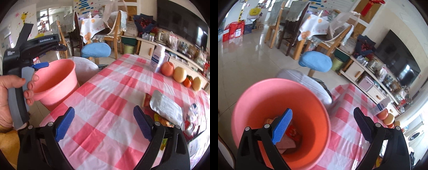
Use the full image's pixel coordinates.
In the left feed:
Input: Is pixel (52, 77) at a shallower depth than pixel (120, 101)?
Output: Nope.
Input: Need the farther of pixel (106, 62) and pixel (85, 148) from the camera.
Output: Pixel (106, 62).
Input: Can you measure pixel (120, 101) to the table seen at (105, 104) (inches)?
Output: About 1.7 inches.
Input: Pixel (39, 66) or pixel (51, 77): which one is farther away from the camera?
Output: Pixel (51, 77).
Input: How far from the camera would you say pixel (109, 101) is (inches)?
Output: About 8.6 inches.
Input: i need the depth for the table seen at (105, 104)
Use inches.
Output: About 8.3 inches.
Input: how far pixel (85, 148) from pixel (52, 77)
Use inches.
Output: About 13.5 inches.
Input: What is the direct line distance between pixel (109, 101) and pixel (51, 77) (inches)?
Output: About 11.9 inches.
